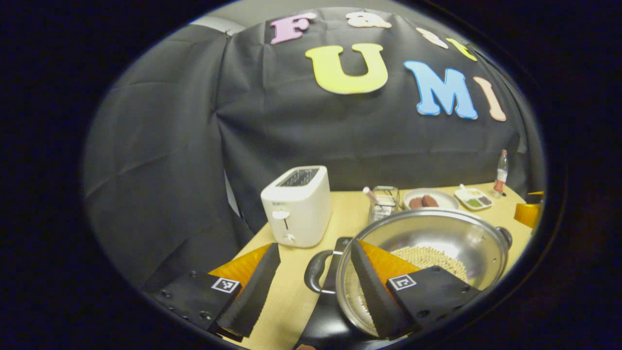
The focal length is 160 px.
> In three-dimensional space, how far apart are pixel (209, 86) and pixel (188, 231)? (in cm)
Approximately 81.2 cm
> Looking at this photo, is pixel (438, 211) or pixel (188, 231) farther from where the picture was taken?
Pixel (188, 231)
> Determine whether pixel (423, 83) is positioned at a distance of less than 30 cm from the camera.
Nope
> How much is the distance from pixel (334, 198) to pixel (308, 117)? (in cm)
Approximately 38.9 cm
